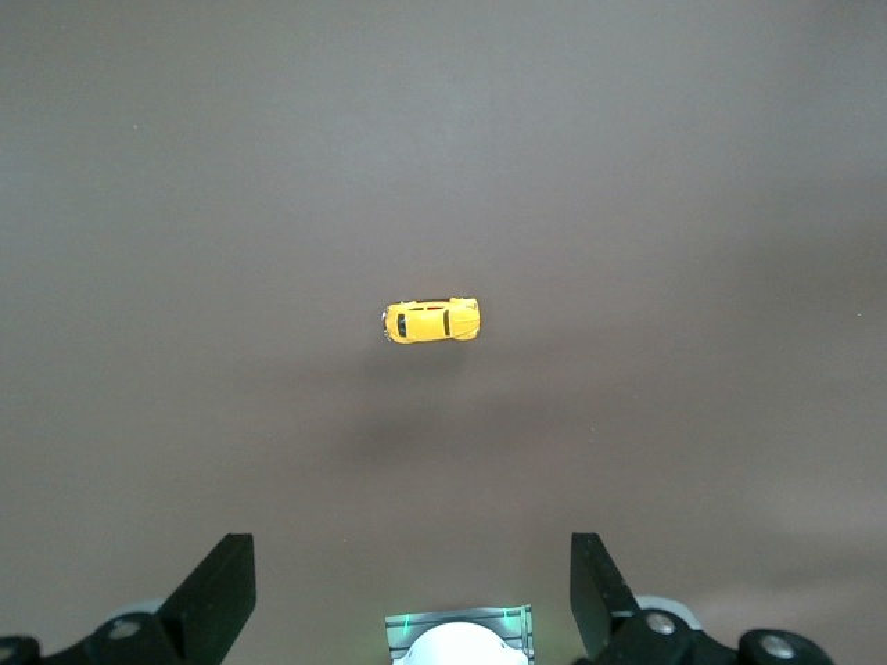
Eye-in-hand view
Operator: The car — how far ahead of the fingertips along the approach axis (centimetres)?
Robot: 43.0 centimeters.
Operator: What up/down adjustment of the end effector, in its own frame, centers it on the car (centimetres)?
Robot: Up 4.6 centimeters.
